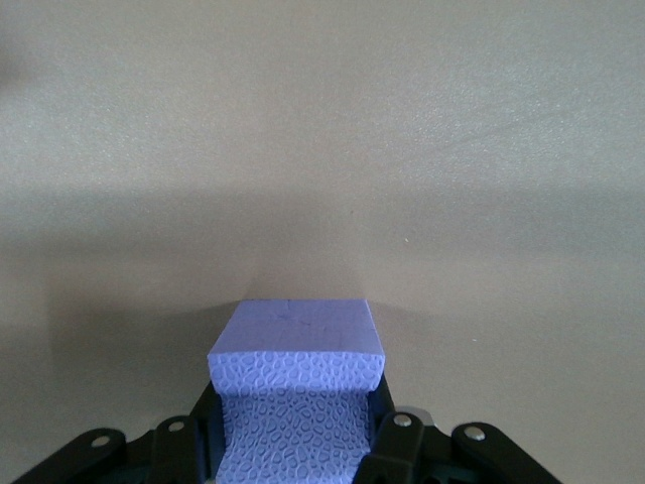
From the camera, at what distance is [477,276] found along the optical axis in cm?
18.6

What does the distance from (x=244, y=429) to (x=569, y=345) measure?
0.531ft

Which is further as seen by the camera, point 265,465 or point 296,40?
point 296,40

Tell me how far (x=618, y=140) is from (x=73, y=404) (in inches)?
11.51

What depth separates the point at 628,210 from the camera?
0.592ft

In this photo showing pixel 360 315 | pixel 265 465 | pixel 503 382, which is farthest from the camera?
pixel 503 382

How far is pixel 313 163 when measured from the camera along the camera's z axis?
176mm

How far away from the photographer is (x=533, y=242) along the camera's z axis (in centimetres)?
18.3

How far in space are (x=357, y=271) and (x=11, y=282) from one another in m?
0.166

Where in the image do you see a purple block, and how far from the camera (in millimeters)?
(295, 388), 129 millimeters

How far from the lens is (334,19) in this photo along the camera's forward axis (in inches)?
6.54

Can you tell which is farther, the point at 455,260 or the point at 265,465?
the point at 455,260

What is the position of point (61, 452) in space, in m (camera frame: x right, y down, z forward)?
(-0.069, 0.055, 0.101)

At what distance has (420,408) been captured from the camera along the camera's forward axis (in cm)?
19.8

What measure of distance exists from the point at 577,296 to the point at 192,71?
0.682 ft

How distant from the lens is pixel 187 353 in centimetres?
19.2

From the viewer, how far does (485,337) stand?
0.191 metres

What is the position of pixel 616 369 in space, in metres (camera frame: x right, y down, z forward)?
(0.147, 0.063, 0.194)
